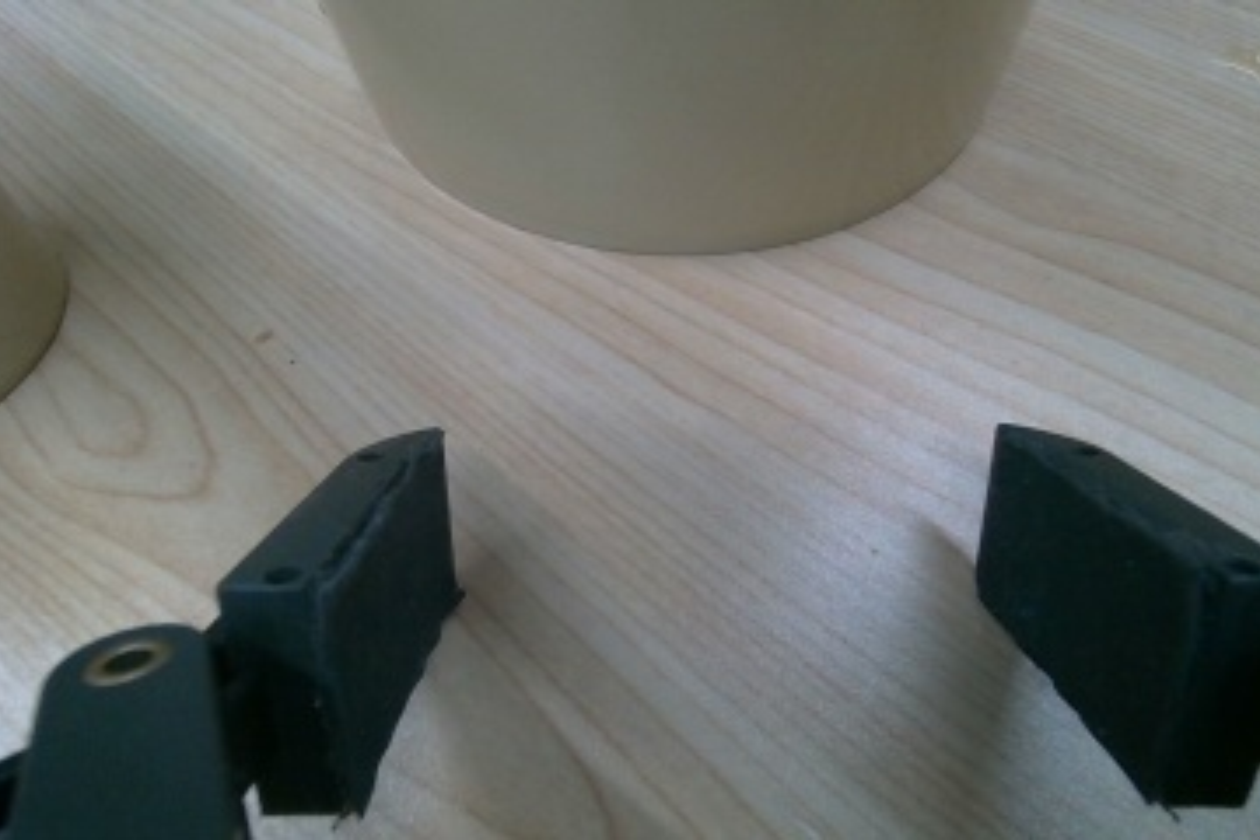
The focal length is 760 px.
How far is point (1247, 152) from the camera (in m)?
0.144
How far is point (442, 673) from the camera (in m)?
0.098
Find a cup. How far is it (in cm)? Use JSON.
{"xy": [684, 127], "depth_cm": 11.0}
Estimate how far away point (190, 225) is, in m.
0.137
